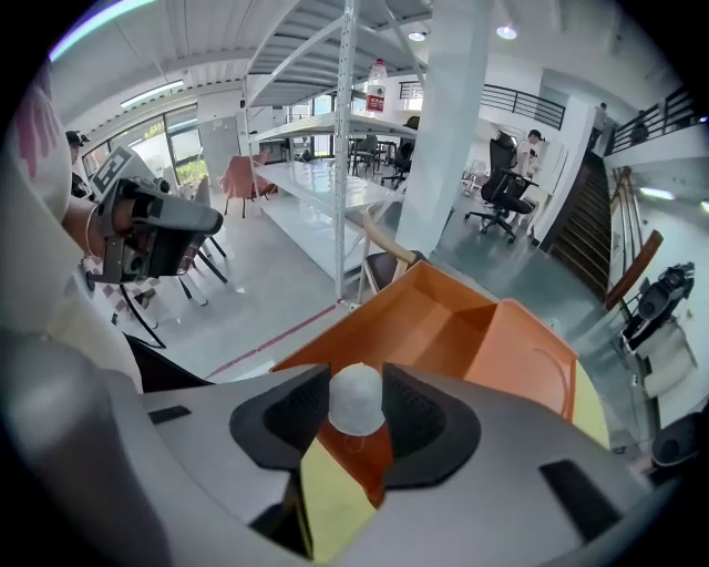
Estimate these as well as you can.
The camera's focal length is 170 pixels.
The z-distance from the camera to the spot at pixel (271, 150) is 386 cm.
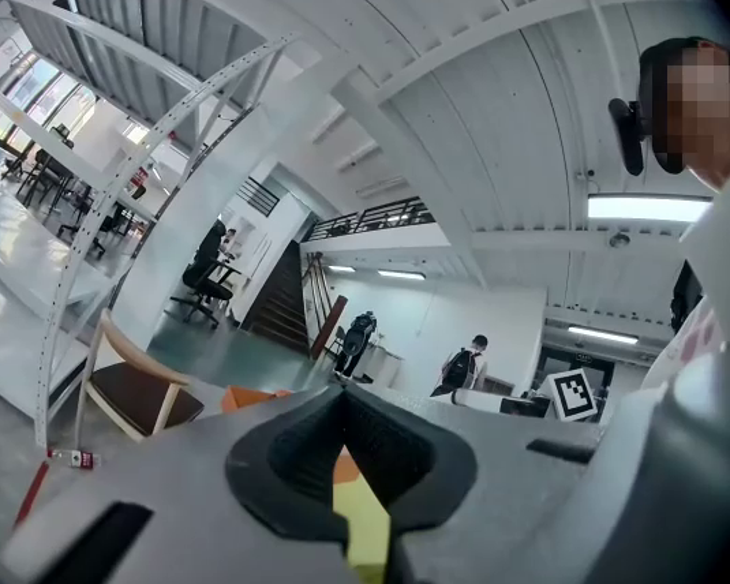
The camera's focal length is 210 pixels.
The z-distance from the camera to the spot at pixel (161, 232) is 67 cm.
